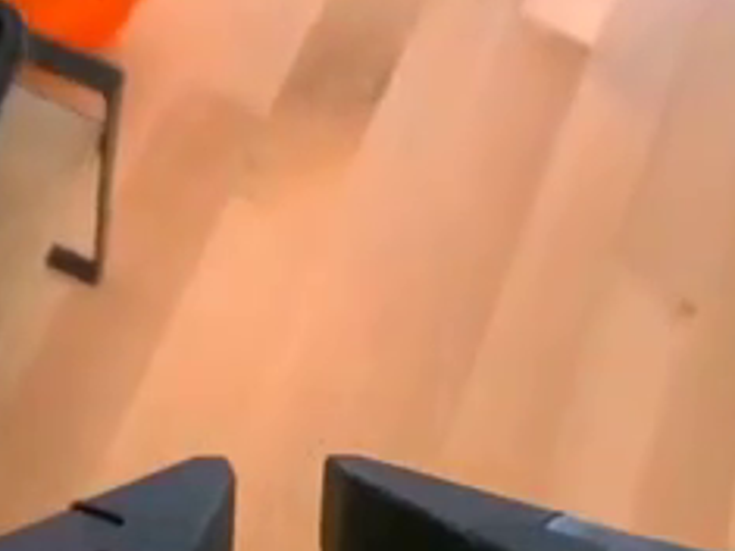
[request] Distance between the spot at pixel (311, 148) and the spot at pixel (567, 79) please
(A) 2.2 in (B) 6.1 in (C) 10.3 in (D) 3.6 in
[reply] B
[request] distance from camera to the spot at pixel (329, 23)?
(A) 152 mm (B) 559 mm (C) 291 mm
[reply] B
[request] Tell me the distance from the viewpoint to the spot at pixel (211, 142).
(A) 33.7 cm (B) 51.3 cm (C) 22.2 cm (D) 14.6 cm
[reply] B
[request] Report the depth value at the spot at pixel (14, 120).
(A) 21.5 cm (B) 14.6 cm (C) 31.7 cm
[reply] C
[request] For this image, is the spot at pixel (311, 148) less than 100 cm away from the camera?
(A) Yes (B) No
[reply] A
